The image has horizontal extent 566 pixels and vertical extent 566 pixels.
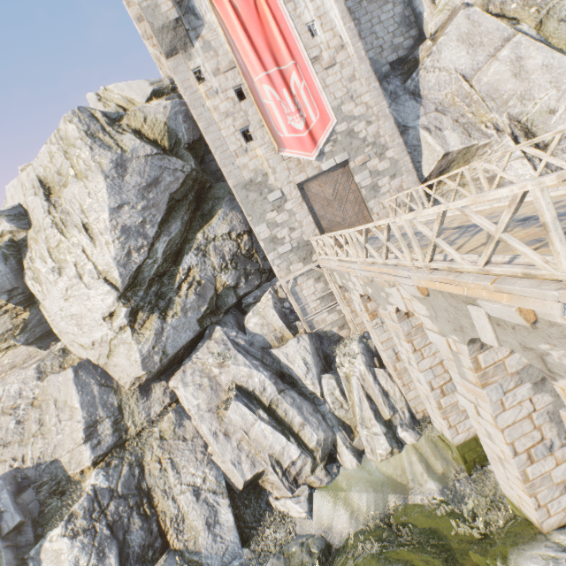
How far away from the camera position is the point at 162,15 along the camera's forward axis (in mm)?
12727

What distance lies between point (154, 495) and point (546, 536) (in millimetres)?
13663

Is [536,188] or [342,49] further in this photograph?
[342,49]

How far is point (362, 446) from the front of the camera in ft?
42.2

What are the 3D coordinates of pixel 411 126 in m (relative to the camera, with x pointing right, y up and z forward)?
(7.17, 8.70, 15.77)

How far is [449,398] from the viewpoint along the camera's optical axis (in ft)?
30.6

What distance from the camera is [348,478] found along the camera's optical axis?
12070mm

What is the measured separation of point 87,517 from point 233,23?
74.1ft

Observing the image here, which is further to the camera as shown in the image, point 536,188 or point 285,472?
point 285,472

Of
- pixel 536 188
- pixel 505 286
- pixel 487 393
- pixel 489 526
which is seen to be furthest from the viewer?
pixel 489 526

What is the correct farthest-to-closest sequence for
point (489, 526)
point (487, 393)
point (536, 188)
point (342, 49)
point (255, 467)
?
1. point (342, 49)
2. point (255, 467)
3. point (489, 526)
4. point (487, 393)
5. point (536, 188)

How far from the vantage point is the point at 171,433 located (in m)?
13.8

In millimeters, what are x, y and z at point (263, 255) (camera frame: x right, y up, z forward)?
(-1161, 1626, 16516)

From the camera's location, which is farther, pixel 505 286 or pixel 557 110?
pixel 557 110

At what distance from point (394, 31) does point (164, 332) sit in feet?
71.8

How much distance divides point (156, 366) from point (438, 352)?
12.3m

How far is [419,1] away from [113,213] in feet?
68.9

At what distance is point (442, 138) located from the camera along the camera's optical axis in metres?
14.9

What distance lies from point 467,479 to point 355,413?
4688mm

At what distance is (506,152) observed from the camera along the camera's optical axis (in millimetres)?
7324

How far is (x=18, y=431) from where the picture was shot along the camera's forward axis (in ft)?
47.4

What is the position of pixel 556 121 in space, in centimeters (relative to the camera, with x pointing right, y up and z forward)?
(1262, 744, 1305)

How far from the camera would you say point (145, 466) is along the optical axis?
1309 centimetres
